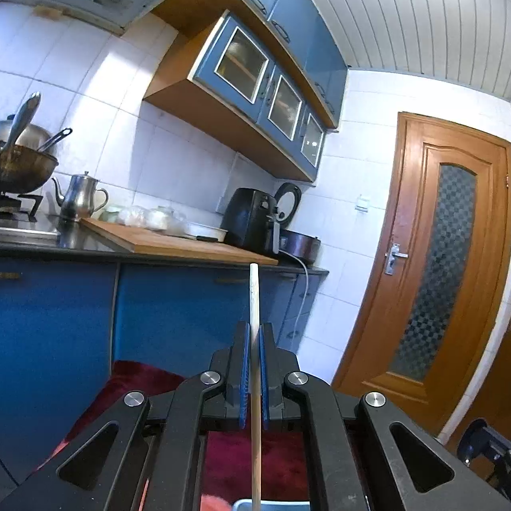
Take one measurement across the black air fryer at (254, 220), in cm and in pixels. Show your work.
True span: about 27.2 cm
Edges: (224, 211), (279, 228)
Apparent span = sqrt((279 - 224)^2 + (228 - 211)^2) = 58 px
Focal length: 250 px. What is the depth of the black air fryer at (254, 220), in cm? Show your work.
Distance = focal length * true span / apparent span = 250 * 27.2 / 58 = 117.2 cm
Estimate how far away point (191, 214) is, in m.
1.172
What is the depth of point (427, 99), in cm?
108.9
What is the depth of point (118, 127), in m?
0.726
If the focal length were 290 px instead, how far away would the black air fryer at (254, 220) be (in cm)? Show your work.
Distance = focal length * true span / apparent span = 290 * 27.2 / 58 = 136.0 cm
